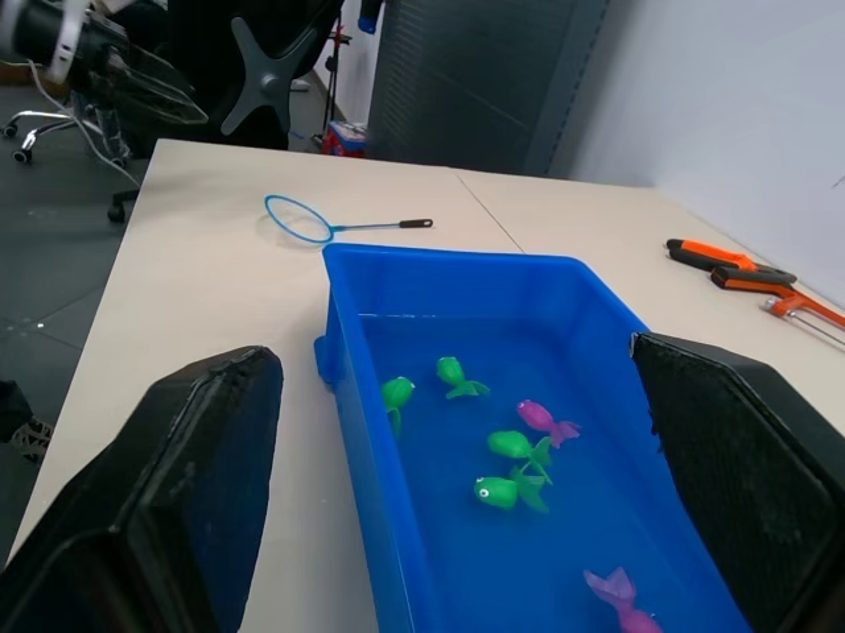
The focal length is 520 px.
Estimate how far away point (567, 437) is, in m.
0.323
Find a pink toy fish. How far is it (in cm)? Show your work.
Location: (538, 418)
Endpoints: (517, 409), (570, 438)
Apparent size = √((570 - 517)² + (438 - 409)²) = 60 px
Real size ≈ 3.8 cm
Depth = focal length · real size / apparent size = 520 · 3.8 / 60 = 32.9 cm
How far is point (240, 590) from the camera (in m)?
0.072
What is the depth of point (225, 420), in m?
0.069
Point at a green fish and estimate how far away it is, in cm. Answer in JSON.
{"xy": [450, 372], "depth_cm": 33.3}
